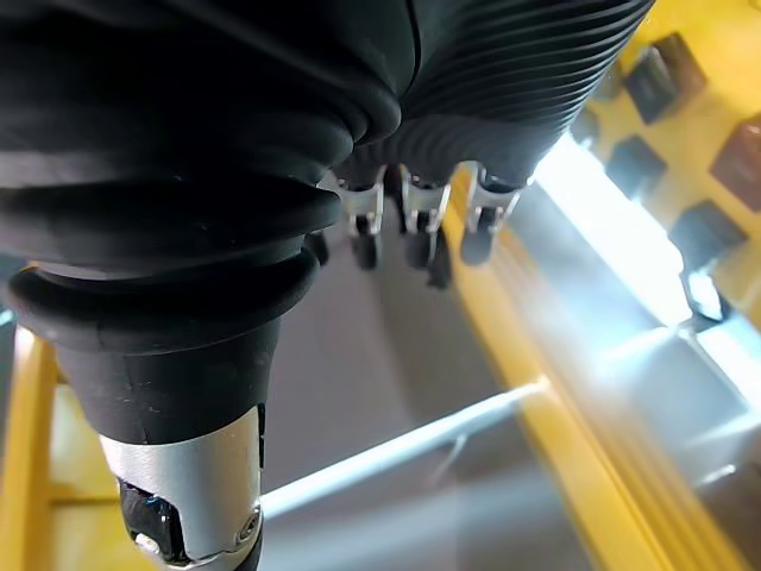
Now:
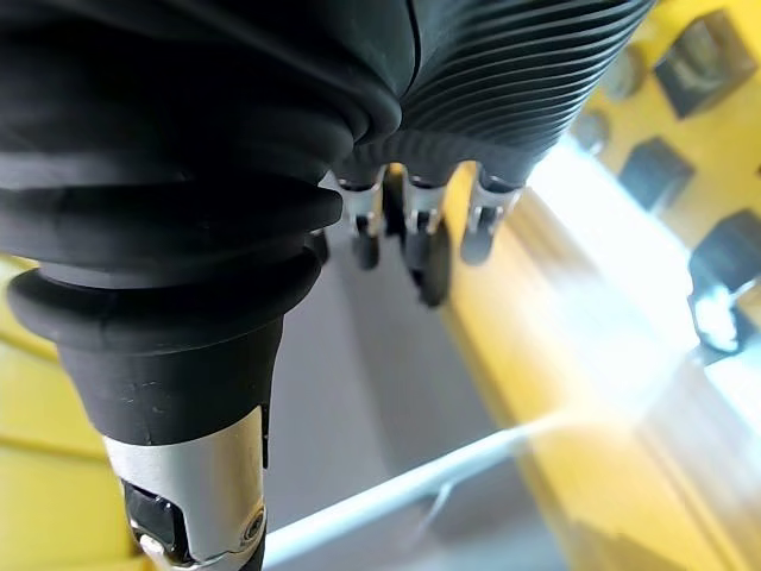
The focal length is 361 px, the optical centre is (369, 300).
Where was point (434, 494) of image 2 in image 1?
[453, 442]
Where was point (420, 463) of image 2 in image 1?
[439, 418]
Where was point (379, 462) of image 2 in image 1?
[403, 415]
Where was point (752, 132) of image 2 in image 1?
[706, 135]
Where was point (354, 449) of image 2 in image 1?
[383, 407]
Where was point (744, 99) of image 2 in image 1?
[699, 107]
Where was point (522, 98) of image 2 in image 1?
on the gripper
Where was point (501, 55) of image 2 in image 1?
on the gripper
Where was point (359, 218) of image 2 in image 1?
on the gripper
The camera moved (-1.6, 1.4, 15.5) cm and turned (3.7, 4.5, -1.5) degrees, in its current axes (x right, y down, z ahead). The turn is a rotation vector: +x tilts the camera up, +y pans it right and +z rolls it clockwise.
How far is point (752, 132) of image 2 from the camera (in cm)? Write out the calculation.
In image 1: (706, 135)
Lens distortion: too large to triangulate
Estimated depth ≈ 47.2 cm
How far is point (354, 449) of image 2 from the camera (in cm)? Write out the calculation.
In image 1: (383, 407)
Lens distortion: small
Without the rotation = (383, 407) rotated by (-3.7, -4.5, 1.5) degrees = (351, 433)
Shift in y = 433 − 449 = -16 px
Pixels from centre = 433 − 300 = 133 px
Depth = (focal length × move down − pixels from centre × move ahead) ÷ shift = (361 × 1.4 − 133 × 15.5) ÷ (-16) = (505.4 − 2061.5) ÷ (-16) = -1556.1 ÷ (-16) = 97.3 cm
